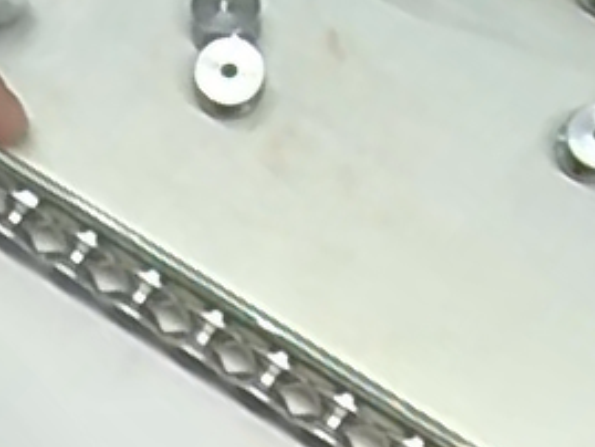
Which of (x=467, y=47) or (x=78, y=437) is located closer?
(x=78, y=437)

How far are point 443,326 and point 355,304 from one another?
0.018m

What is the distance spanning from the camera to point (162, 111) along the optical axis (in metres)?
0.269

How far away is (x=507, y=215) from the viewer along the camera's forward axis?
0.883 ft

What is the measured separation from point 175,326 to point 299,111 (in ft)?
0.180

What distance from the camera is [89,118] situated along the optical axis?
26.7cm

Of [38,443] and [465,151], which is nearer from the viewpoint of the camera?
[38,443]

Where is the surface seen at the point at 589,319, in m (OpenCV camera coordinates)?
(0.059, 0.019, 0.263)

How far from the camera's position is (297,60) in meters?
0.274

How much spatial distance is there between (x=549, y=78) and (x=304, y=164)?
0.189ft

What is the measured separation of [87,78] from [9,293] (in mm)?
50

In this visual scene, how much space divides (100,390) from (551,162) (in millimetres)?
105

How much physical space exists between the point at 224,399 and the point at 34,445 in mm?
38

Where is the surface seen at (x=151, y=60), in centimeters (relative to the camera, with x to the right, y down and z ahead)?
(-3.1, -3.5, 27.1)

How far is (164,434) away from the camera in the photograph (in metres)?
0.250

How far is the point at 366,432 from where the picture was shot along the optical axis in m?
0.245

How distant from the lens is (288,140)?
0.885 feet

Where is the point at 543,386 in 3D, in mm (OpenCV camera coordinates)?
(49, 32, 259)

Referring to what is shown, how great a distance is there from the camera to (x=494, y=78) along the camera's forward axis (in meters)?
0.278

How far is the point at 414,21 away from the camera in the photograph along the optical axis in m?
0.282
